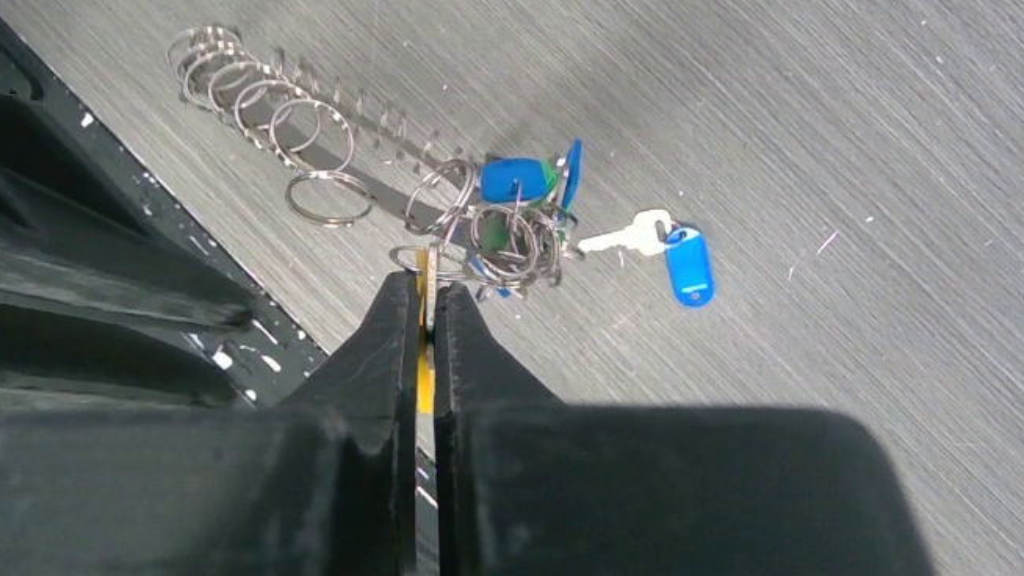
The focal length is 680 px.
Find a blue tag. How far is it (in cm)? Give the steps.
Position in the image: (685, 254)
Edge pixels: (682, 228), (696, 305)
Span in the image = √((696 − 682)² + (305 − 228)²) = 78 px
Actual span ≈ 4.7 cm
Distance = focal length × actual span ÷ span in the image = 680 × 4.7 ÷ 78 = 41.0 cm
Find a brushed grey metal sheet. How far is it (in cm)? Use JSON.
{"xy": [782, 5], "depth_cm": 36.6}
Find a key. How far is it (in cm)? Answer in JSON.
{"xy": [639, 238], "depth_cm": 39.5}
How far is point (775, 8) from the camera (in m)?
0.37
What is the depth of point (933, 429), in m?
0.39
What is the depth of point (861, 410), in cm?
39.1
